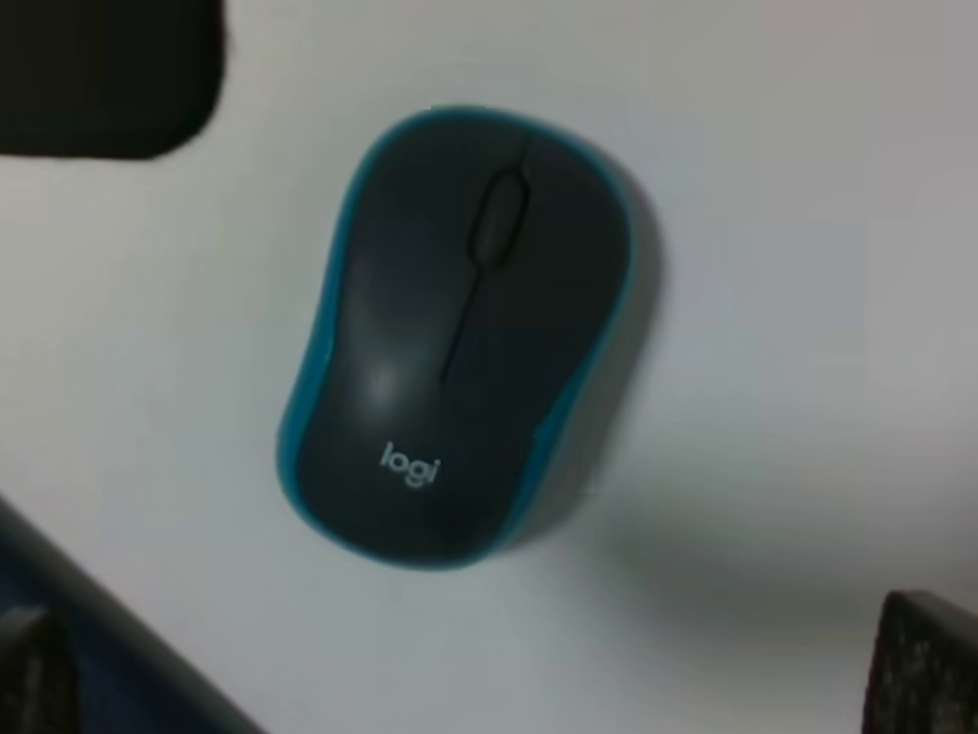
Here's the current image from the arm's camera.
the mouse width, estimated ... 5.3 cm
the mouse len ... 9.1 cm
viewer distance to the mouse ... 18.9 cm
